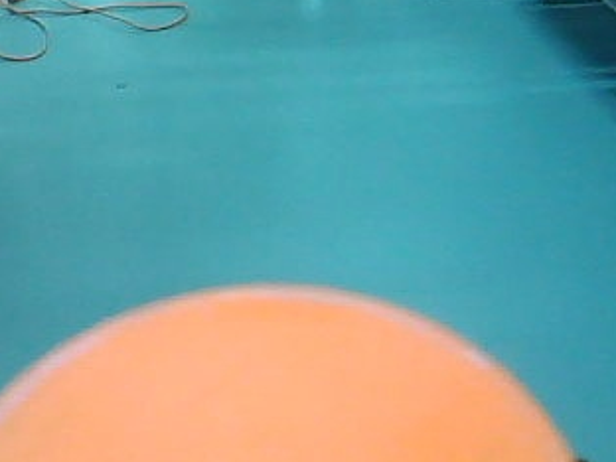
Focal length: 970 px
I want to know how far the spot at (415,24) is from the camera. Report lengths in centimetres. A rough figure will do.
Estimated at 272 centimetres.

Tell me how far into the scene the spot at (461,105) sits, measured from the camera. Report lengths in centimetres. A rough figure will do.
236 centimetres from the camera.

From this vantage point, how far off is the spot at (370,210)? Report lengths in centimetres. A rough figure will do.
Somewhere near 199 centimetres.

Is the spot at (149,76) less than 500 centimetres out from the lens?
yes

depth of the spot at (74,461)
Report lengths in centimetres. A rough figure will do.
Maybe 8 centimetres.

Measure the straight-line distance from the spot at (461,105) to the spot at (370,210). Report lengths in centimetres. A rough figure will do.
Around 51 centimetres, point to point.

